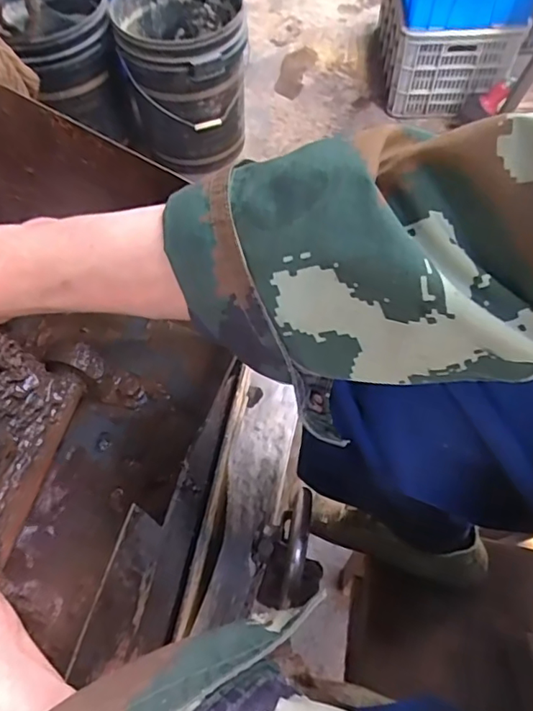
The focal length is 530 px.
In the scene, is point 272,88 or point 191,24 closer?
point 191,24

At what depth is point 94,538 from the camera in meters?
0.46

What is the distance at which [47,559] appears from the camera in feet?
1.46

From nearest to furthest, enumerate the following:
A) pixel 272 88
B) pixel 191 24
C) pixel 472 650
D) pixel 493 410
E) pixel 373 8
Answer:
1. pixel 493 410
2. pixel 472 650
3. pixel 191 24
4. pixel 272 88
5. pixel 373 8

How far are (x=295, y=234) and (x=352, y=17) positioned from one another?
2608 mm

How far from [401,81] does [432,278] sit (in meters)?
1.88

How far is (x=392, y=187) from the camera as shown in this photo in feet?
0.70

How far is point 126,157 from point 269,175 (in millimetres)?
221

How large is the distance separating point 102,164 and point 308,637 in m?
0.99

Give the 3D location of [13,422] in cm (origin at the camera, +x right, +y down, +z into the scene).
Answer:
(-20.8, 5.5, 43.2)

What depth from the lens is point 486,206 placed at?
203 millimetres

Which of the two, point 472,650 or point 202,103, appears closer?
point 472,650

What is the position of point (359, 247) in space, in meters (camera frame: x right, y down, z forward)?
(0.034, -0.039, 0.196)

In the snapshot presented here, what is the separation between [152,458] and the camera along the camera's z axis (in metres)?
0.49

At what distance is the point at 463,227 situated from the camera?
0.21 meters

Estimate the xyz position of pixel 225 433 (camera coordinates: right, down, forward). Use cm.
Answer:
(-3.4, 6.5, 44.1)

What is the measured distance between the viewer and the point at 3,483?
0.42 meters

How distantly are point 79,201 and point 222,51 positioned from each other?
3.898 feet

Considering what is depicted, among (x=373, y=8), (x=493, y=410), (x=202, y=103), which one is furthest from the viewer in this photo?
(x=373, y=8)

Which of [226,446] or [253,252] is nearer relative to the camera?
[253,252]

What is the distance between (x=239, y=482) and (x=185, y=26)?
5.598 ft

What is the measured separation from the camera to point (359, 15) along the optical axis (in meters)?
2.36

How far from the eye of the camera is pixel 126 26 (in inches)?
61.87
